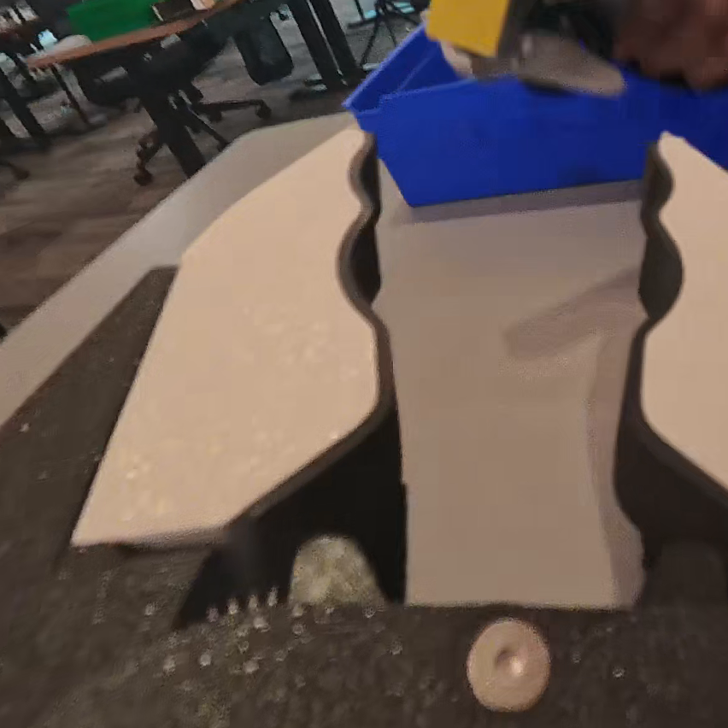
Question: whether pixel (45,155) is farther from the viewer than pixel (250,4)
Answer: Yes.

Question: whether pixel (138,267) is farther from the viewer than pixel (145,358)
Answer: Yes.

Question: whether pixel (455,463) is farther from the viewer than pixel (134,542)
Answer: Yes.

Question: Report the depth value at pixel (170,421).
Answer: 8.0 centimeters.

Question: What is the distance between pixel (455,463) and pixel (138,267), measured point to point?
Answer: 42.6 centimeters.

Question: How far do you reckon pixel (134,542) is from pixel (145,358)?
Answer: 2.2 centimeters.

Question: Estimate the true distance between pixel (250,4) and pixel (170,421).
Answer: 273.3 centimeters.

